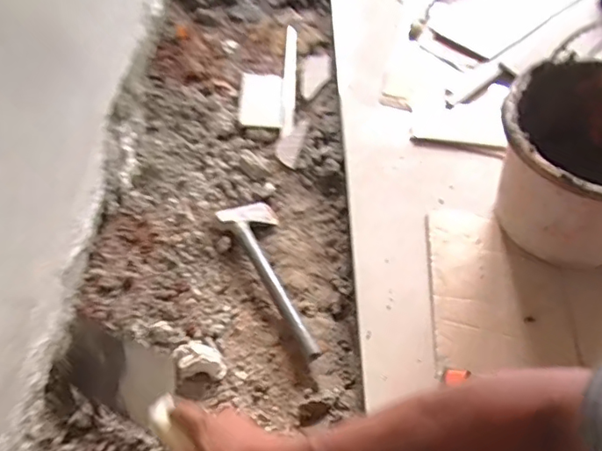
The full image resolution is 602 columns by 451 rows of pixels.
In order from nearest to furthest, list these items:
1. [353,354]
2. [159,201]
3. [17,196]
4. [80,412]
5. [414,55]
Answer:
[17,196] → [80,412] → [353,354] → [159,201] → [414,55]

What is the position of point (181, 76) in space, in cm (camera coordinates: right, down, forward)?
(-21.9, -27.2, 100.2)

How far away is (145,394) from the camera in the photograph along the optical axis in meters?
0.591

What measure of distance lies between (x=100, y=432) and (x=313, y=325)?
0.910ft

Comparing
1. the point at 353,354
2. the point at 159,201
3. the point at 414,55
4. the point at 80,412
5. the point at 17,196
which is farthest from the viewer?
the point at 414,55

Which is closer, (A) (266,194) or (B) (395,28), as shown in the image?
(A) (266,194)

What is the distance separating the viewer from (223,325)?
2.304ft

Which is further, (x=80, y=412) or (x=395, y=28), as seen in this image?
(x=395, y=28)

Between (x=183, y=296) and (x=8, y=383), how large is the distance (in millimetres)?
257

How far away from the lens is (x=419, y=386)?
0.624 metres

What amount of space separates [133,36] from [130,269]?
37.5 cm

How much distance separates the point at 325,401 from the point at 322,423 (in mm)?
24

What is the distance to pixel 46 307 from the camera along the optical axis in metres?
0.573

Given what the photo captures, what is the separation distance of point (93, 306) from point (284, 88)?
533mm

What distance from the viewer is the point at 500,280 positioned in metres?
0.721

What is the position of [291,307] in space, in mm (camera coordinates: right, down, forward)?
(-12, 106, 709)

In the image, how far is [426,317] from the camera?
68.9 cm

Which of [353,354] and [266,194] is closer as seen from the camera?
[353,354]

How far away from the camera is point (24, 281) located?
0.532 m

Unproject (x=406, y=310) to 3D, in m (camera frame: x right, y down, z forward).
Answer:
(0.134, 0.107, 0.693)

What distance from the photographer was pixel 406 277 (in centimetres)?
72.2

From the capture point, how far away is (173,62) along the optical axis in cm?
102.0

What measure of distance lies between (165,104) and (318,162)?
29.4cm
